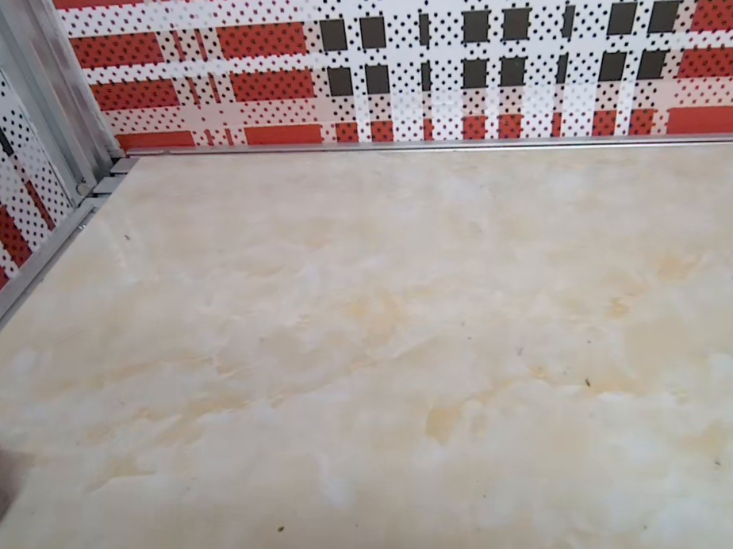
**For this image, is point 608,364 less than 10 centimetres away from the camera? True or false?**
False.

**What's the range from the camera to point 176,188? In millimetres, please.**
About 408 millimetres.

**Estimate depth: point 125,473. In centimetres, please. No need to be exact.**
About 23 centimetres.

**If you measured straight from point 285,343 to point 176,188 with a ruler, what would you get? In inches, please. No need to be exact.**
About 7 inches.

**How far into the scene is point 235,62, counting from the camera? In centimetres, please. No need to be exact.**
About 45 centimetres.

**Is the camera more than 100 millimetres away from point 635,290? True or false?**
True.

